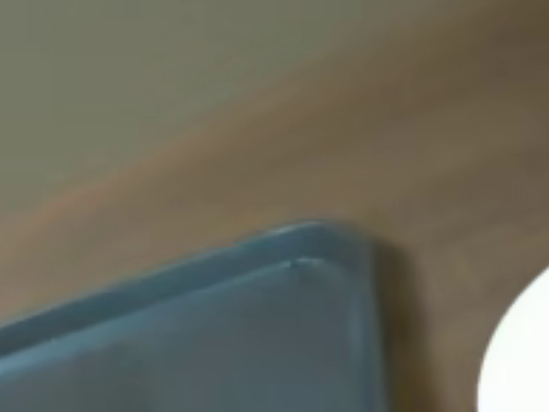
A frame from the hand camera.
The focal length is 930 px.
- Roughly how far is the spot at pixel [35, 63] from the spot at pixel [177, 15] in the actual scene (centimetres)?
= 10.1
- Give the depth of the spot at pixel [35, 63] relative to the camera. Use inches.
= 23.8
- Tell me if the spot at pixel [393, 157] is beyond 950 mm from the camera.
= Nope.
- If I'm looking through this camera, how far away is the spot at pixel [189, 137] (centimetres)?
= 62.3
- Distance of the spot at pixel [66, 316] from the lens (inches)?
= 19.1
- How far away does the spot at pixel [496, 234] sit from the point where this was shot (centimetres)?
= 40.9
